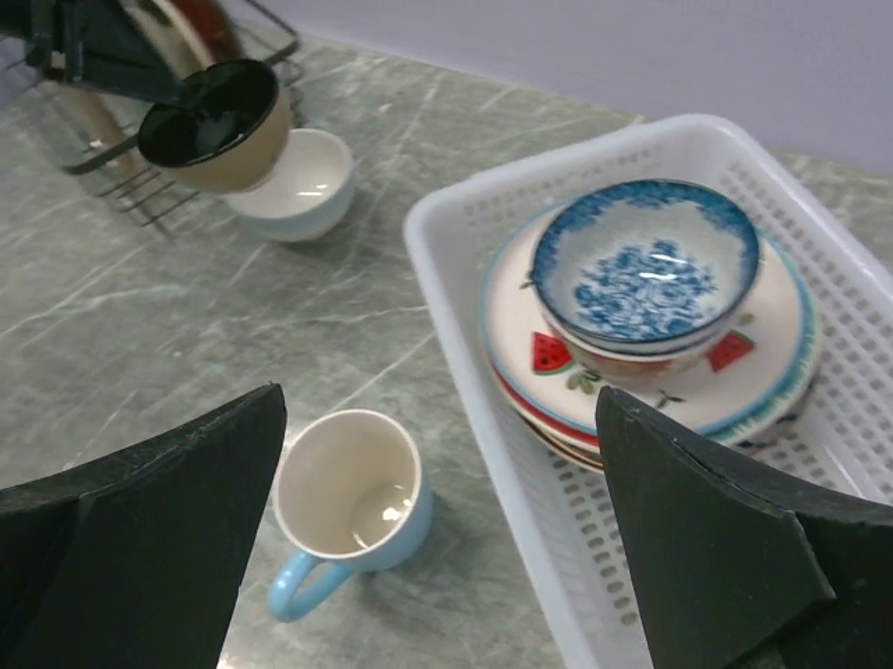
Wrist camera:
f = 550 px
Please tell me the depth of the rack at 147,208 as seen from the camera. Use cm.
58.8 cm.
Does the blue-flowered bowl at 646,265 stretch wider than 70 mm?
Yes.
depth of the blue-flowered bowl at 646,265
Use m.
0.344 m.
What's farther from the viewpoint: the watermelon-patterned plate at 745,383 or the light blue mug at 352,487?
The light blue mug.
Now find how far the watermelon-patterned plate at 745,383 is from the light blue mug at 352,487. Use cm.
25.9 cm.
